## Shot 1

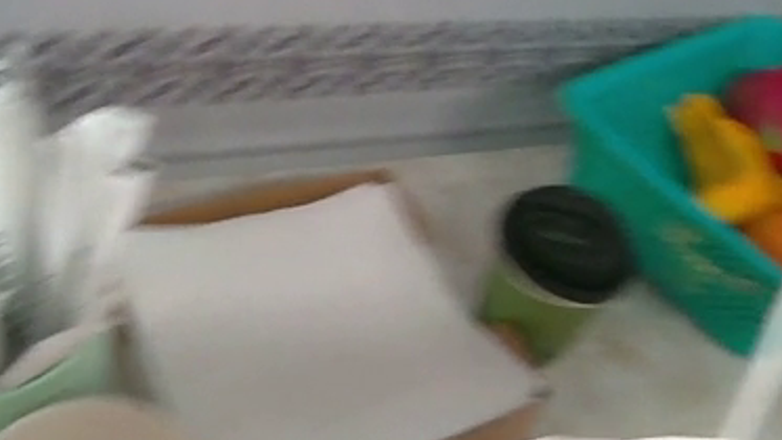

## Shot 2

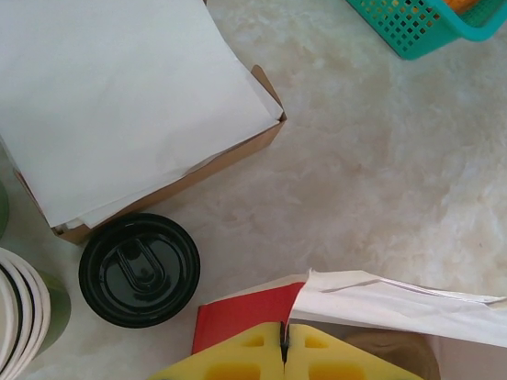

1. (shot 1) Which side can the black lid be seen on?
right
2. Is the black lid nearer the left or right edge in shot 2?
left
